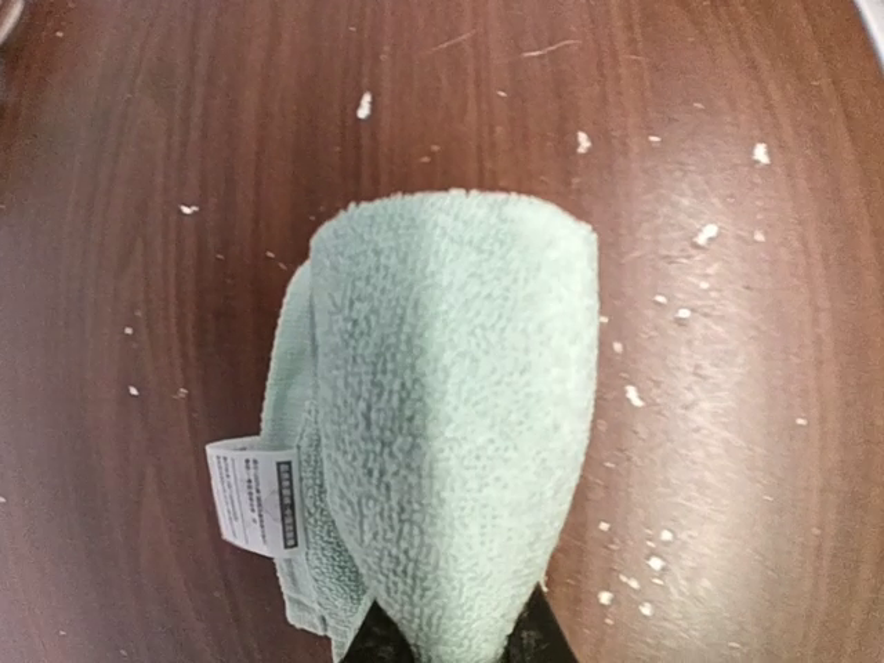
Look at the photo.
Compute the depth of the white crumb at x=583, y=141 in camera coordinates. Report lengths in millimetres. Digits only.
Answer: 114
